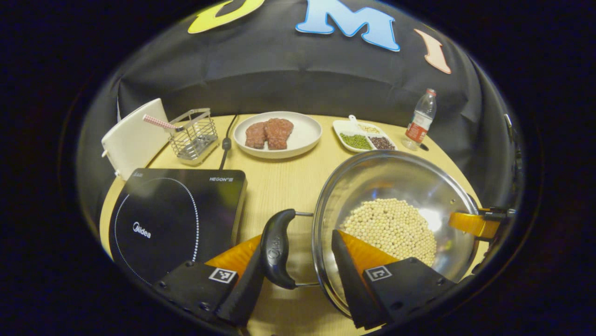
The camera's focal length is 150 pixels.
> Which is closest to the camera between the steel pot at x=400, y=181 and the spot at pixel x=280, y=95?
the steel pot at x=400, y=181
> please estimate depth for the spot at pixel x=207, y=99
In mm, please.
406 millimetres
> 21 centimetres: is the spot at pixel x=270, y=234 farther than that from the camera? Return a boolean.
false
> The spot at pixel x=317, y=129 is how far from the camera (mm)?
366 millimetres
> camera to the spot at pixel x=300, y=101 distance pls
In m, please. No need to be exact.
0.45 metres
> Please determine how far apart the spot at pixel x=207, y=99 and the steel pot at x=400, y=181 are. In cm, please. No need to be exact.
62 centimetres
